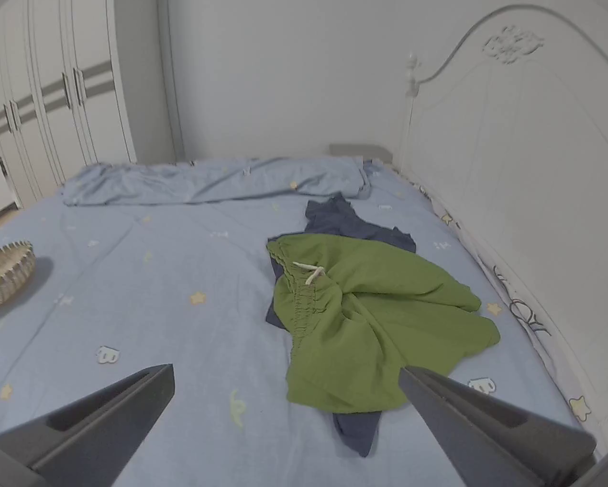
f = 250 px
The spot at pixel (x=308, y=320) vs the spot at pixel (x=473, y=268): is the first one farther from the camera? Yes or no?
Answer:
no
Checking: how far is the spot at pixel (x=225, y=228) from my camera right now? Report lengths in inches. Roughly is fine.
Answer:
27 inches
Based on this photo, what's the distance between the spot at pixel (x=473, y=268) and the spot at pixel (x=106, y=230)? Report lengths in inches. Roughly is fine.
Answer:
42 inches
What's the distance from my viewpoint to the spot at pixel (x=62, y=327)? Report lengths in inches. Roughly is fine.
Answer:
13 inches
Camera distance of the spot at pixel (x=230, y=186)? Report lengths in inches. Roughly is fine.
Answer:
34 inches
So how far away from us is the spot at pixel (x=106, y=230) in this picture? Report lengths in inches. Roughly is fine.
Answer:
26 inches
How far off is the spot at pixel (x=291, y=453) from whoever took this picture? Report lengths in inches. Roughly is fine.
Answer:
9 inches
